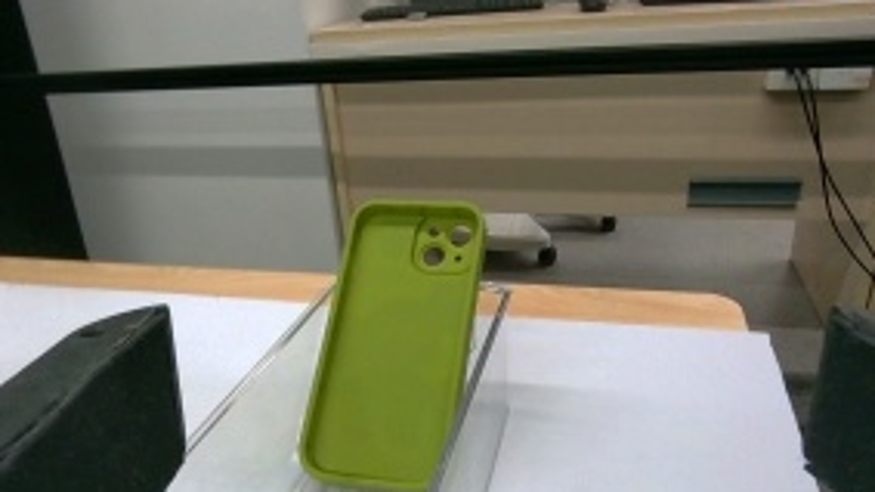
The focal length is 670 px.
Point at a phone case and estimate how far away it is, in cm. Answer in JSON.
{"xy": [397, 335], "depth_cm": 34.6}
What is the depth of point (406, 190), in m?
1.605
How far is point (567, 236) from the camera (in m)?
2.286
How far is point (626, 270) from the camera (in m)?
2.002
